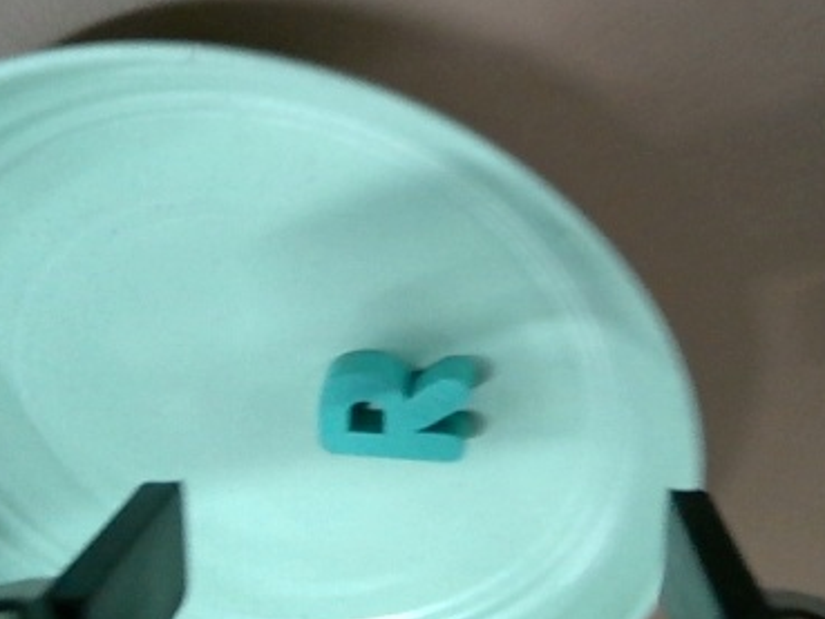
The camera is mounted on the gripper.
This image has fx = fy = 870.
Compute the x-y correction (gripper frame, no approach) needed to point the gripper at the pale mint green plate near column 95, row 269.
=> 7.4 cm left / 4.7 cm up
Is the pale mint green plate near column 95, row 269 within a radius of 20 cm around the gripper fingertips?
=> Yep
